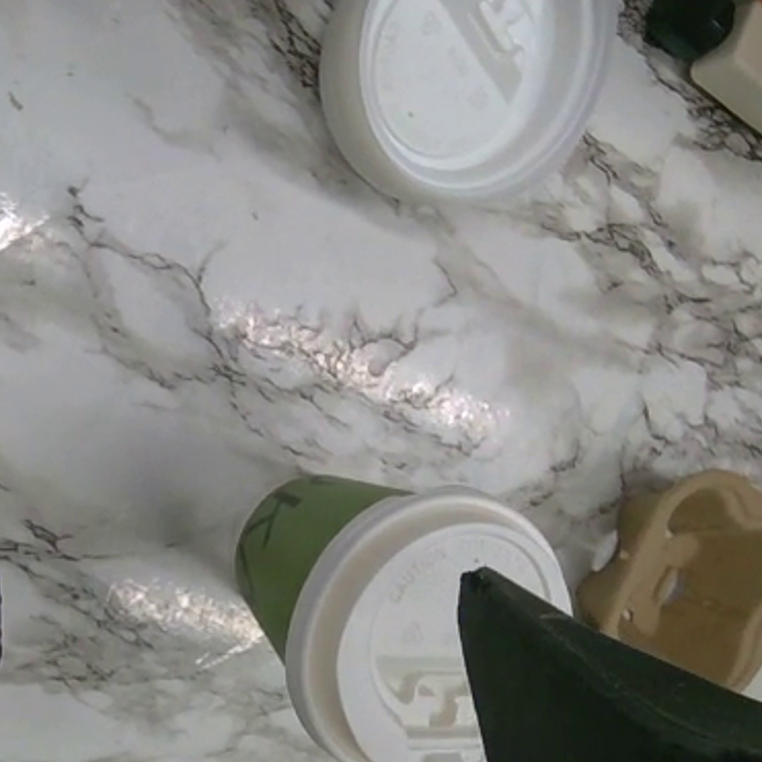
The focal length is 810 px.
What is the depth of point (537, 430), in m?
0.364
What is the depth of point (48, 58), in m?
0.269
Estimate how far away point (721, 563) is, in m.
0.395
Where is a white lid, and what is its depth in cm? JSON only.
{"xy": [461, 83], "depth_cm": 26.9}
